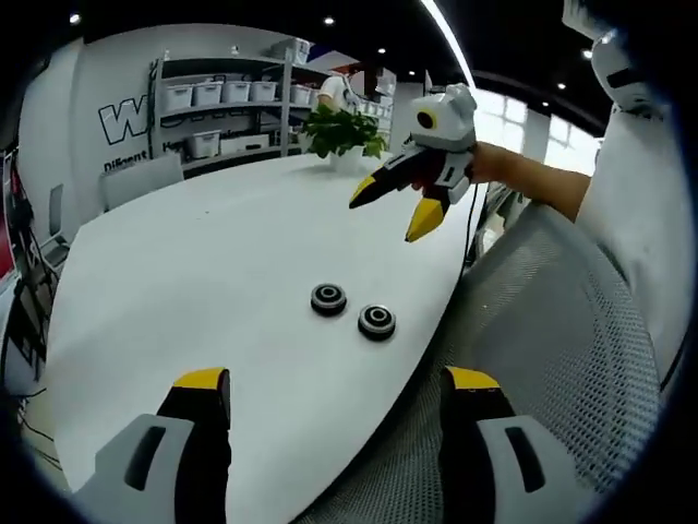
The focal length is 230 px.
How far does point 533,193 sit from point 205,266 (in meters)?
0.548

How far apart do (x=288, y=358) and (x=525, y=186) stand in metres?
0.398

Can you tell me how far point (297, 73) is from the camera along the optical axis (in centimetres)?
221.5

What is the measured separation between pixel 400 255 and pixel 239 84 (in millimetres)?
2400

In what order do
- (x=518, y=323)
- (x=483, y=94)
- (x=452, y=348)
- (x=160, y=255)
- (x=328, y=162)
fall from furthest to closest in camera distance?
(x=483, y=94) → (x=328, y=162) → (x=160, y=255) → (x=452, y=348) → (x=518, y=323)

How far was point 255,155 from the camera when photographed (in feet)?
8.152

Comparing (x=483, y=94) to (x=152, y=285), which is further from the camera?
(x=483, y=94)

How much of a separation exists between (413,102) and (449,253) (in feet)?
0.997

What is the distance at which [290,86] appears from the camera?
2123mm

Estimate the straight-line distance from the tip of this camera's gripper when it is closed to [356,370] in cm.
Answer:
11.3

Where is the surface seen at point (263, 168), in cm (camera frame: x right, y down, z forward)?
(-40.0, -49.1, 102.1)

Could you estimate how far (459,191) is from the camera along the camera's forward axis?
211mm

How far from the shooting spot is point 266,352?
0.227 metres

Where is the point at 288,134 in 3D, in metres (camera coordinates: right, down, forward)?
(-0.688, -1.639, 2.458)

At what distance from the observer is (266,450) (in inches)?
5.53

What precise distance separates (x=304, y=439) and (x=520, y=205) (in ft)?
4.327

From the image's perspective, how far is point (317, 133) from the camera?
851mm

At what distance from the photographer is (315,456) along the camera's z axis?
0.142 m

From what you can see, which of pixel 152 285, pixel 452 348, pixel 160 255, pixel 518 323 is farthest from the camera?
pixel 160 255

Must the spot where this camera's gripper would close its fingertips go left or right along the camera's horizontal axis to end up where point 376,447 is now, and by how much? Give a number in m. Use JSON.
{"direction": "right", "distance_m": 0.026}

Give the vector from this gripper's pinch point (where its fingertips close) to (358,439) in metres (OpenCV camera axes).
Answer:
(0.008, 0.088, 0.042)

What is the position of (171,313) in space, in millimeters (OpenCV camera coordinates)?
(-237, 63, 249)

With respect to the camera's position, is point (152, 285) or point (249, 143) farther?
point (249, 143)

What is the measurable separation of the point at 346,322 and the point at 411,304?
0.097 m

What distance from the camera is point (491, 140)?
151.78 inches

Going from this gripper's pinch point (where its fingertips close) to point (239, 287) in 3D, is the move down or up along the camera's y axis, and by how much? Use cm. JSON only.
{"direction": "up", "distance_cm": 3.0}
